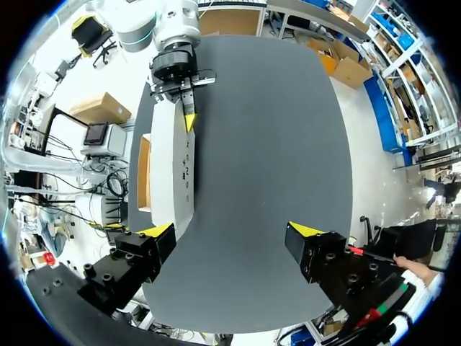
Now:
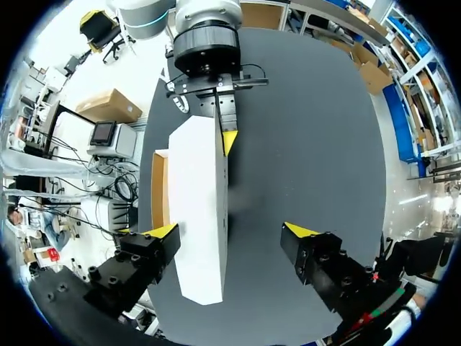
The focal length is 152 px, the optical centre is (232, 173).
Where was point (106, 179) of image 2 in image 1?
[98, 176]
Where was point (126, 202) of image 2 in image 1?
[117, 197]
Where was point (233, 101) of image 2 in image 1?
[191, 95]
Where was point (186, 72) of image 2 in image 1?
[161, 79]
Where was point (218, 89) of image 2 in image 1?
[181, 88]
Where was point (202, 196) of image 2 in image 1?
[165, 148]
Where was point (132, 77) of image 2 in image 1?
[122, 81]
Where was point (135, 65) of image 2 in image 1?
[124, 69]
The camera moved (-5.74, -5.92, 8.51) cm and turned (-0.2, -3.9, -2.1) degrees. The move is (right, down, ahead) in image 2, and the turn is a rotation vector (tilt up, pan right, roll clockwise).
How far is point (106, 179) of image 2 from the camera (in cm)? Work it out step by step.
In image 1: (98, 176)
Lens distortion: too large to triangulate
Depth by eye ≈ 87.1 cm
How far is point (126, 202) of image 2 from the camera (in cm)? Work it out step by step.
In image 1: (117, 197)
Lens distortion: too large to triangulate
Depth by eye ≈ 95.5 cm
